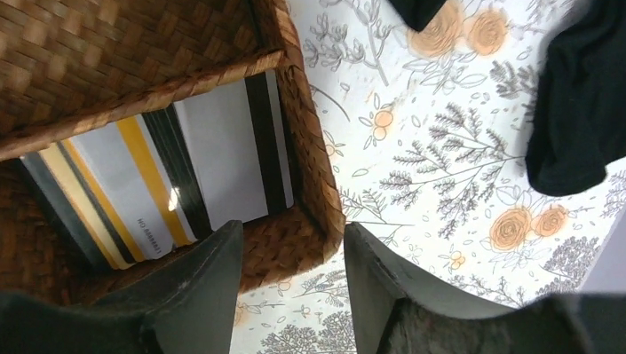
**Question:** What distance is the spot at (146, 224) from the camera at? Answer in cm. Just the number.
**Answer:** 21.8

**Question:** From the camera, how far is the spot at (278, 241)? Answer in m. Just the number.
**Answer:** 0.209

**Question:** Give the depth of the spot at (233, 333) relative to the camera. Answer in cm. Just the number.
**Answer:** 27.9

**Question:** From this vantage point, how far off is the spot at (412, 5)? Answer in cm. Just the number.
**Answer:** 22.9

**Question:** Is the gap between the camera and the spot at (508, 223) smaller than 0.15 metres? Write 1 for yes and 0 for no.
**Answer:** 0

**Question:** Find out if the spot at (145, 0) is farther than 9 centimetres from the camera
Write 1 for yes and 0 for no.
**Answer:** 1

